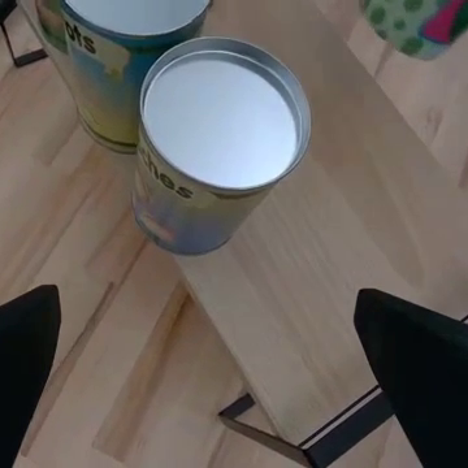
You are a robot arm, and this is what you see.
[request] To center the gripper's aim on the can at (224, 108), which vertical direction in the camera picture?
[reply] up
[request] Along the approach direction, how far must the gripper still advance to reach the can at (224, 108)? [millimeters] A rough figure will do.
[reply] 76mm
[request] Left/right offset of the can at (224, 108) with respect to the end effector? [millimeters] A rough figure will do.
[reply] 7mm right
